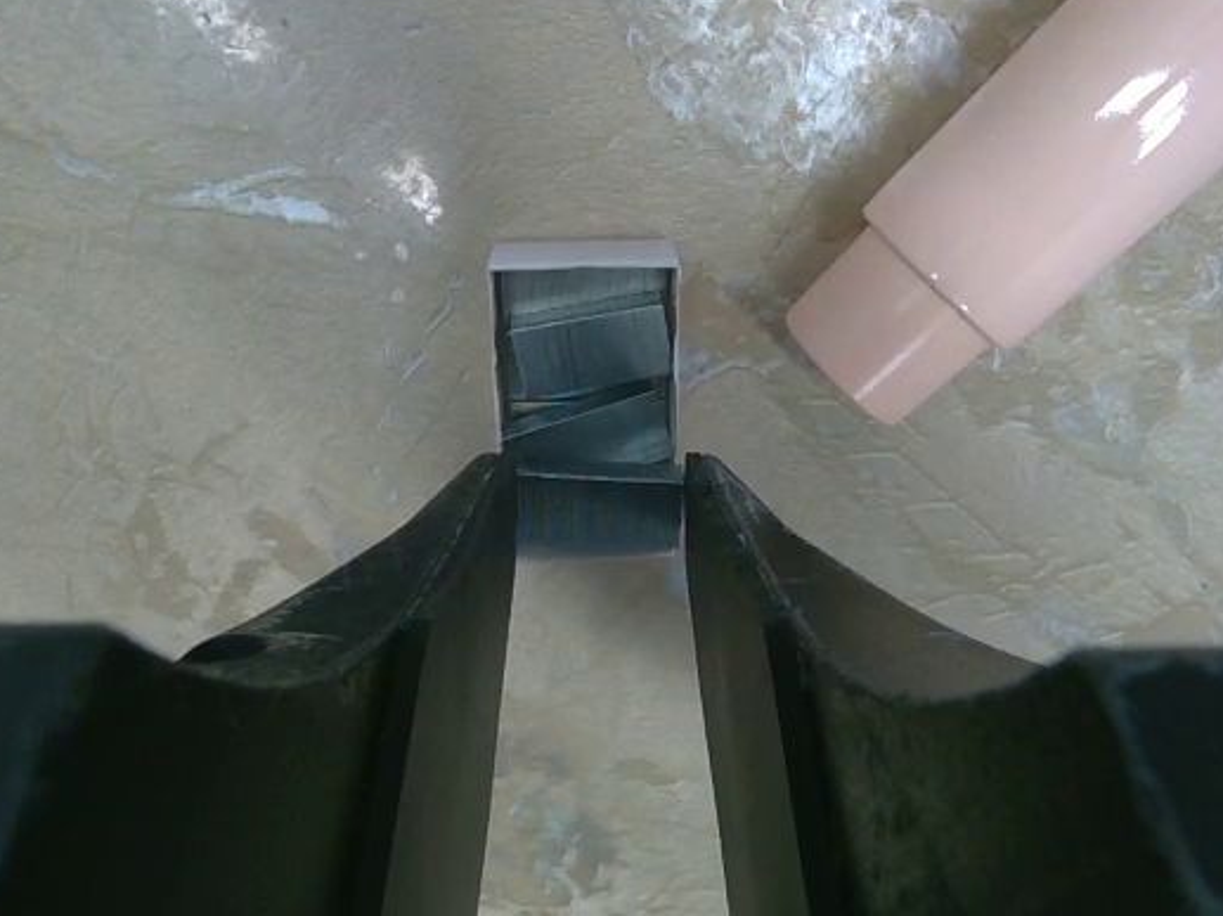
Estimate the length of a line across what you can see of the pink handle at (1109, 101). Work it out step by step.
Actual size ≈ 3.1 cm
Edge pixels: (1037, 31), (1198, 188)
Size in pixels = √((1198 - 1037)² + (188 - 31)²) = 225 px
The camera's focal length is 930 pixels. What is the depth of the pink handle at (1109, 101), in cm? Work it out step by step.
Distance = focal length × actual size / size in pixels = 930 × 3.1 / 225 = 12.8 cm
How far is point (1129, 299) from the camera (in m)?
0.162
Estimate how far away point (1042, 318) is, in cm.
13.6
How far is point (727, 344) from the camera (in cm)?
16.3
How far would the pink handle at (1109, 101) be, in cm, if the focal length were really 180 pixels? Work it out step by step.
Distance = focal length × actual size / size in pixels = 180 × 3.1 / 225 = 2.5 cm
